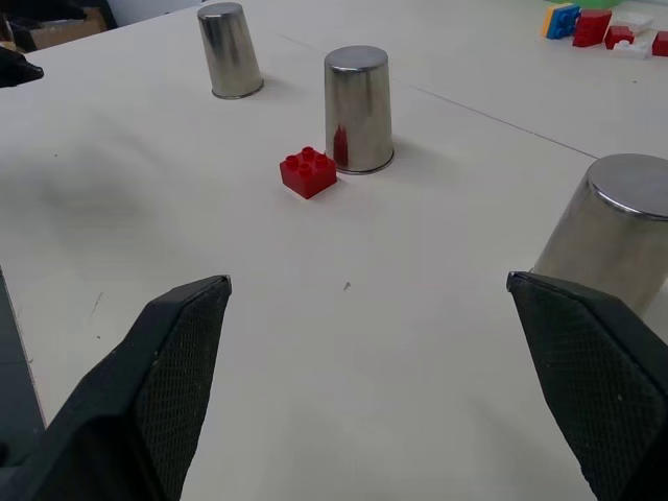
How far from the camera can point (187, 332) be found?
7.4 centimetres

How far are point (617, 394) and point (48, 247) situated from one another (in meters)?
0.33

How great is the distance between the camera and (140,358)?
0.06m

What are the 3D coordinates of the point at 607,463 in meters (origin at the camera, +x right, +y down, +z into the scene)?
(0.045, 0.035, 0.066)

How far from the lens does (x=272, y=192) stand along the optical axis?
306 mm

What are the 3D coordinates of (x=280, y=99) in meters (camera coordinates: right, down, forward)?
(-0.050, -0.154, 0.422)

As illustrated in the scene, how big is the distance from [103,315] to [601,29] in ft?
1.85

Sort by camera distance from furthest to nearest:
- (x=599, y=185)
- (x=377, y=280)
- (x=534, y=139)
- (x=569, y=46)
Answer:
(x=569, y=46)
(x=534, y=139)
(x=377, y=280)
(x=599, y=185)

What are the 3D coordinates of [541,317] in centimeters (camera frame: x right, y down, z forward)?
(4.6, 1.5, 8.9)

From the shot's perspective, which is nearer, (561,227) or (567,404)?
(567,404)

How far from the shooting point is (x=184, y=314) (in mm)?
74

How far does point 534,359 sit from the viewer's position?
91mm

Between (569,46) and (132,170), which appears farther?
(569,46)

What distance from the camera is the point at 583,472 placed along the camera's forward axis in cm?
7.2

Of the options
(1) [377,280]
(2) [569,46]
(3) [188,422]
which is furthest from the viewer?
(2) [569,46]

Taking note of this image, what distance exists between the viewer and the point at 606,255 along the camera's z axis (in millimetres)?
172

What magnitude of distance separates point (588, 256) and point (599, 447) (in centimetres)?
13.2

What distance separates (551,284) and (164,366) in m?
0.08

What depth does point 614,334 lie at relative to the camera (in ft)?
0.22

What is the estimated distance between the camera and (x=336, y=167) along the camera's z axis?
32.2 centimetres

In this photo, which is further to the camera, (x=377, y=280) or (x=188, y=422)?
(x=377, y=280)

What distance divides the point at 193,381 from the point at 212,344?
1.4cm

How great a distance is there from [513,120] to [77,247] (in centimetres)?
35.6
